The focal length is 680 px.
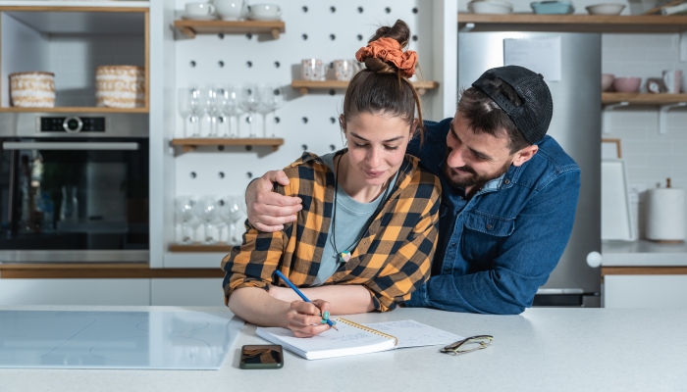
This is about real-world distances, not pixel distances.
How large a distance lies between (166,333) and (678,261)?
235 cm

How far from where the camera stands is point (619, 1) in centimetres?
344

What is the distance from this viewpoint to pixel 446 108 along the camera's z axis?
9.35 ft

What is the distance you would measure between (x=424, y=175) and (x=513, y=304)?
1.17ft

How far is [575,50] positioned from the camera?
281cm

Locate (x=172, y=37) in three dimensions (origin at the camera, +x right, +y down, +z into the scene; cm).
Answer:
(-76, -70, 303)

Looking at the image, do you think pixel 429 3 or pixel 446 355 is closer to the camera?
pixel 446 355

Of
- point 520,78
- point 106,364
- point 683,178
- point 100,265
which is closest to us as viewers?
point 106,364

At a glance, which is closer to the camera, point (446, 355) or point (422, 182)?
point (446, 355)

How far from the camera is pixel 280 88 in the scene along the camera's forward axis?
313 cm

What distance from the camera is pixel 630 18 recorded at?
308 centimetres

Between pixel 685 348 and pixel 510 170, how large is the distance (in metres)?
0.59

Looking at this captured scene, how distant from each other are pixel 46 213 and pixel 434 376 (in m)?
2.28

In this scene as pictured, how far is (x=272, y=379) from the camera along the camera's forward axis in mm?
994

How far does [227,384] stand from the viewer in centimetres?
97

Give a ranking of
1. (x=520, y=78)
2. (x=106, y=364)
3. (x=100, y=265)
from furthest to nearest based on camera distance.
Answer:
(x=100, y=265)
(x=520, y=78)
(x=106, y=364)

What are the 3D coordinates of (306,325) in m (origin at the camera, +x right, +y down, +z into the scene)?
(-0.06, 0.23, 1.19)

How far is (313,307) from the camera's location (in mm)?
1194

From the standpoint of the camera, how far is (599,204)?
110 inches

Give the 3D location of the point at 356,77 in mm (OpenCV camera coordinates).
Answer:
(29, -259, 1495)

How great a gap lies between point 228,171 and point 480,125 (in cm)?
186

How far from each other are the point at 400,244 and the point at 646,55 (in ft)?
8.25

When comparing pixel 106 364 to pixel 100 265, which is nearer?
pixel 106 364
